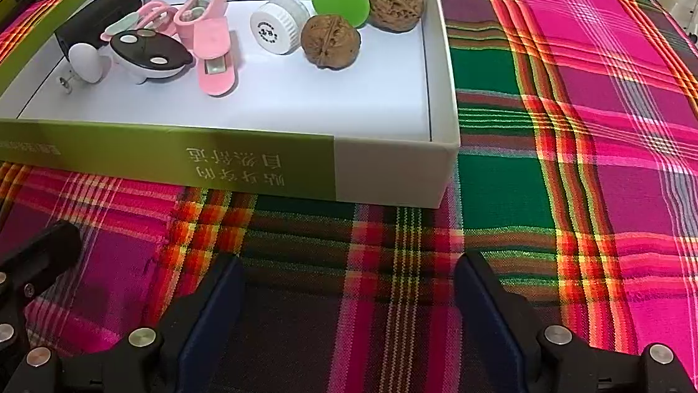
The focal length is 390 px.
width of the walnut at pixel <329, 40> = 2.8 centimetres.
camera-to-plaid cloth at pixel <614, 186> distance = 13.9 centimetres.
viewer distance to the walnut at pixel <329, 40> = 17.1 centimetres.
